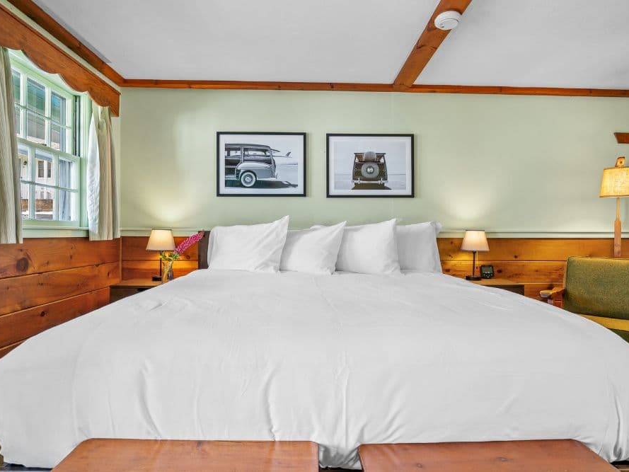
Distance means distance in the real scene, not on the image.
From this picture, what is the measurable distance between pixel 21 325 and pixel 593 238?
458 cm

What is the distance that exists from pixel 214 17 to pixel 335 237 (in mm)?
1635

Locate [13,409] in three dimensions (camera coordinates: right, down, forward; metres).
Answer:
(-0.85, 0.49, 1.07)

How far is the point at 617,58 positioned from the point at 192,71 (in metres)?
3.36

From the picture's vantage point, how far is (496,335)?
45.9 inches

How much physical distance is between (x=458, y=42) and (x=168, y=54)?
84.5 inches

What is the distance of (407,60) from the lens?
9.41 ft

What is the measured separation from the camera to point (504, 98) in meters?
3.45

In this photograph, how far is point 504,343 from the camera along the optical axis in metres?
1.14

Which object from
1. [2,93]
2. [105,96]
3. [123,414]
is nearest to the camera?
[123,414]

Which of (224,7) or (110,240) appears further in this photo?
(110,240)

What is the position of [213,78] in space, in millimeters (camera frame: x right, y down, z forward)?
(-881, -1371, 3276)

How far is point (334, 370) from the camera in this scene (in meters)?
1.08

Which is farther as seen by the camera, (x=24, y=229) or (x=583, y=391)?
(x=24, y=229)

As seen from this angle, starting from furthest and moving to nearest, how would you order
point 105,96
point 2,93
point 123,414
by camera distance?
point 105,96
point 2,93
point 123,414

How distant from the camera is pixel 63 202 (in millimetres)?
2877

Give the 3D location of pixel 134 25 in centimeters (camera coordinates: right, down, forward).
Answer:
(-117, -138, 247)

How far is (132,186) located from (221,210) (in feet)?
2.70

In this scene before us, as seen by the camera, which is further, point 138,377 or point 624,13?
point 624,13

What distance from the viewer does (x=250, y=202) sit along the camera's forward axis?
340 cm

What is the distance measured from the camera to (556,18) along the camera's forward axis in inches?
91.1

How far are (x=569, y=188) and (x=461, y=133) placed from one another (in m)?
1.15

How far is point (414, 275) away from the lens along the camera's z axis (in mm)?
2544
